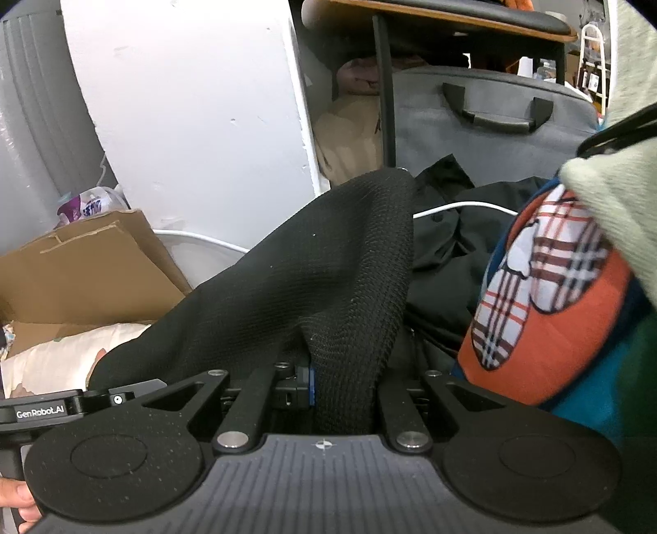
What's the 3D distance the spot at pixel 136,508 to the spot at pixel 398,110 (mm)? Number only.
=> 519
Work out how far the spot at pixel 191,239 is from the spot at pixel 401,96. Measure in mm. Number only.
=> 377
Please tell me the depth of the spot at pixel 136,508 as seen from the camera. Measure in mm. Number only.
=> 30
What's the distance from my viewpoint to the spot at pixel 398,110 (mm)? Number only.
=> 427
